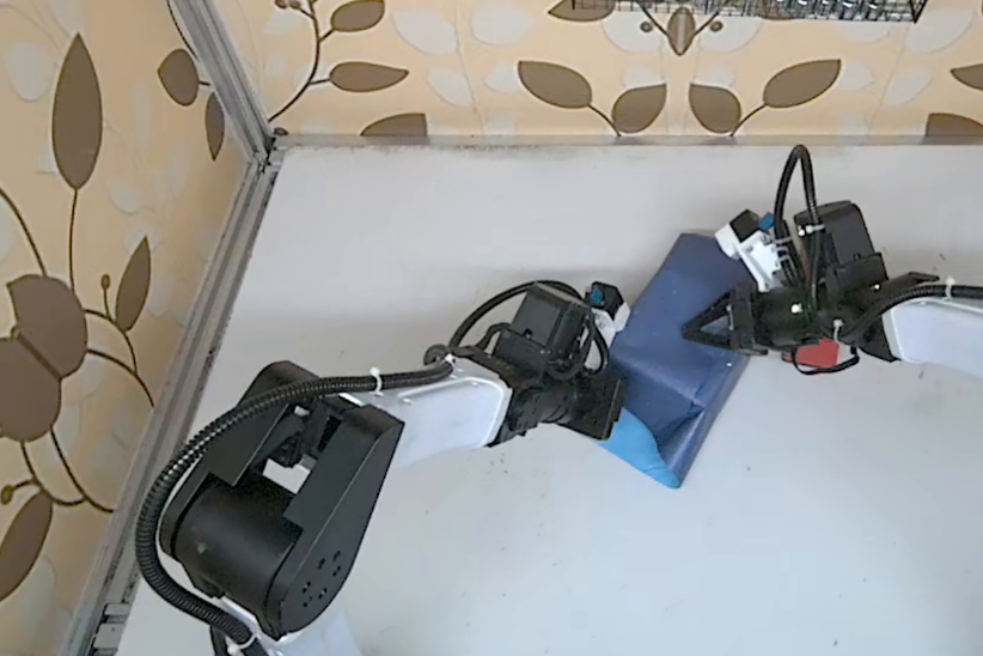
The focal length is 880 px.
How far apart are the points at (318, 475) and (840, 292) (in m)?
0.490
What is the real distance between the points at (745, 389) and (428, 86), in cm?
58.4
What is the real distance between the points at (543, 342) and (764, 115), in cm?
59.6
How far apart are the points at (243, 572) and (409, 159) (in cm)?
80.7
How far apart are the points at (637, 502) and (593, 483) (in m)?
0.051
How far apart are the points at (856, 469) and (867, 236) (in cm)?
26.4
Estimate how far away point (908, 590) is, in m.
0.857
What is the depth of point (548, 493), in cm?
91.3
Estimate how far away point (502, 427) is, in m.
0.695
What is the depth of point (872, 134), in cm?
125.9
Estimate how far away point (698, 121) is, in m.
1.245
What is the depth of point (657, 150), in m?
1.236
